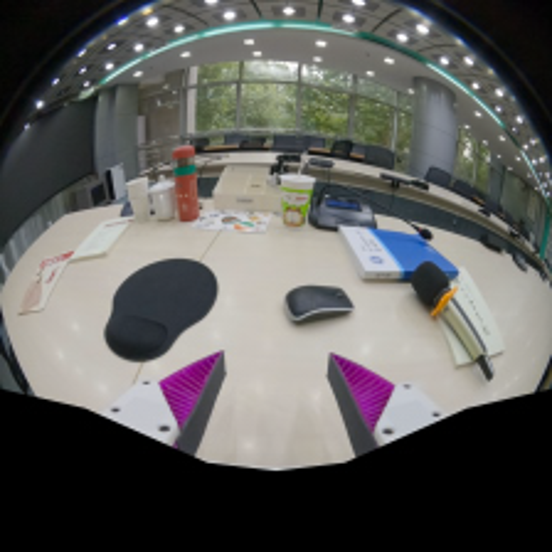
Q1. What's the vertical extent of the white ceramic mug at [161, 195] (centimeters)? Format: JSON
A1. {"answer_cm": 11}

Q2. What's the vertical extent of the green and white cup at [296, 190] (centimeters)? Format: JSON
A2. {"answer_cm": 13}

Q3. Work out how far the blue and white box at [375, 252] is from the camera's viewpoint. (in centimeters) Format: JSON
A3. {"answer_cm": 44}

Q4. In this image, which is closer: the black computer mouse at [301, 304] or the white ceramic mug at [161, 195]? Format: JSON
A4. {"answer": "black computer mouse"}

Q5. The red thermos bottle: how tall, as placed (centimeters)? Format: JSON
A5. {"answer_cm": 20}

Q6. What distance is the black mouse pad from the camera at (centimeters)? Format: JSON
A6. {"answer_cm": 31}

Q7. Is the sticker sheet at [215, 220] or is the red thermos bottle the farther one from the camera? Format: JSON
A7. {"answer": "sticker sheet"}

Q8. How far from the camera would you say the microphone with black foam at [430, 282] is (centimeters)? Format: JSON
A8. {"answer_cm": 31}

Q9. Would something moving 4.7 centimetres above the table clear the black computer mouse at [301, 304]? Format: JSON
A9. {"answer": true}

